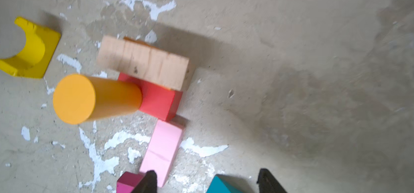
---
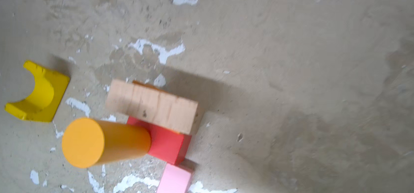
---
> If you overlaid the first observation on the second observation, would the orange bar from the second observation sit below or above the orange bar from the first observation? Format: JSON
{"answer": "below"}
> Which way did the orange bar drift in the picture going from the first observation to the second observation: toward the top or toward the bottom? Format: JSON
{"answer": "toward the bottom"}
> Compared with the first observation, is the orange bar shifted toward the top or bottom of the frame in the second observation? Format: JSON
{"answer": "bottom"}
